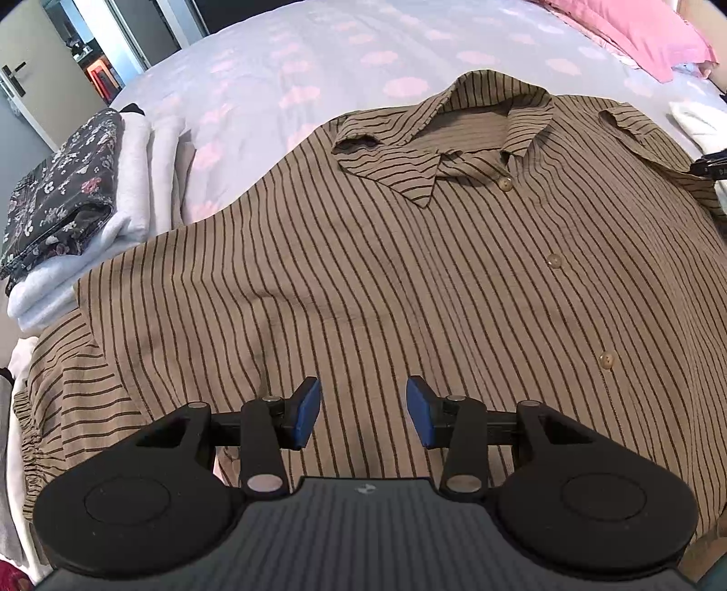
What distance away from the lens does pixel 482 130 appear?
352 millimetres

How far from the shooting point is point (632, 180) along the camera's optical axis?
0.953 feet

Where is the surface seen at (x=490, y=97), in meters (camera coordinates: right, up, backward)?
(0.150, 0.257, -0.350)

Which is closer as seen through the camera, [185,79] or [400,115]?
[400,115]

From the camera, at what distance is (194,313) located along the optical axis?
0.26 meters

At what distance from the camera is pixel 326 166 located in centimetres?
33.1

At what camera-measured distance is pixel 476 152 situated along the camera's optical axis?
0.33 m

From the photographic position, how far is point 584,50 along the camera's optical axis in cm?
45.8

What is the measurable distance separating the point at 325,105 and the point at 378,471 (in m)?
0.46

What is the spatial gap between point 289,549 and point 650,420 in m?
0.28

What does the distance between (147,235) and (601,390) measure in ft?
1.39

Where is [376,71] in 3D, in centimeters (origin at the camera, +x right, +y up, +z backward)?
(1.0, 37.4, -45.7)

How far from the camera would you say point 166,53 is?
1982 millimetres

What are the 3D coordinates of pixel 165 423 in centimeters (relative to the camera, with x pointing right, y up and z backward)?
(-5.4, -3.2, -7.3)

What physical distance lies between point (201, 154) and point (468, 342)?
17.63 inches

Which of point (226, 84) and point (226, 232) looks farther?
point (226, 84)

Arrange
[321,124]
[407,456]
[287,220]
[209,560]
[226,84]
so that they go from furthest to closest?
[226,84] > [321,124] > [287,220] > [407,456] > [209,560]

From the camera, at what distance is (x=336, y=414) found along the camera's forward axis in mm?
230

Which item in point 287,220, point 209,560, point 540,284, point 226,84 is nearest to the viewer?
point 209,560

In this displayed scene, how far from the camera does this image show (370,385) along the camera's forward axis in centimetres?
23.8

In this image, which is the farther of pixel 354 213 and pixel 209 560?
pixel 354 213

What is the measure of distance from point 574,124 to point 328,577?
19.00 inches

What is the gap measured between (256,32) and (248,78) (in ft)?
1.25
